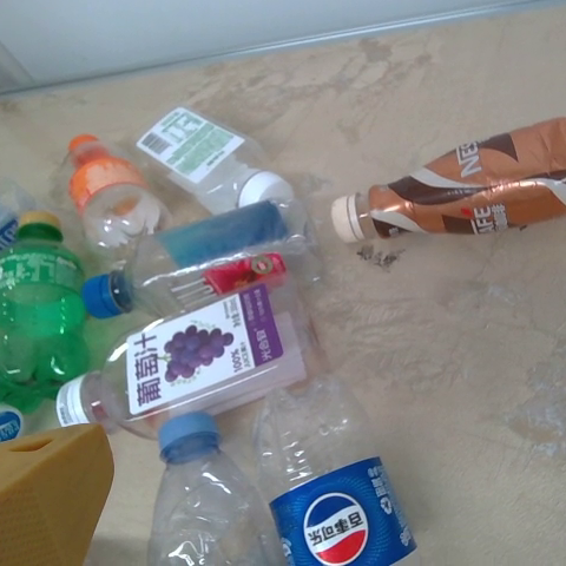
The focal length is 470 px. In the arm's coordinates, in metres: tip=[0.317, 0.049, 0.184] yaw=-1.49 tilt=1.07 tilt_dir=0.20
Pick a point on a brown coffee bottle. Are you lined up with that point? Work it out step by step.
Brown coffee bottle: at (484, 189)
Spot straight below the gripper: (406, 522)
Gap right in the image ≈ 0.059 m
Gap up in the image ≈ 0.172 m
Image right, in the arm's axes = (cos(yaw), sin(yaw)) = (cos(-1.49), sin(-1.49)) = (0.081, -0.997)
Image up, in the arm's axes = (-sin(yaw), cos(yaw)) = (0.997, 0.081)
Move = gap right × image right + gap up × image up = 0.059 × (0.081, -0.997) + 0.172 × (0.997, 0.081) = (0.176, -0.045) m
New position = tip + move = (0.317, 0.049) + (0.176, -0.045) = (0.493, 0.004) m
Distance to move = √(0.176² + (-0.045)²) = 0.182 m
Lined up (within 0.02 m)? 0.182 ≥ 0.02, so no
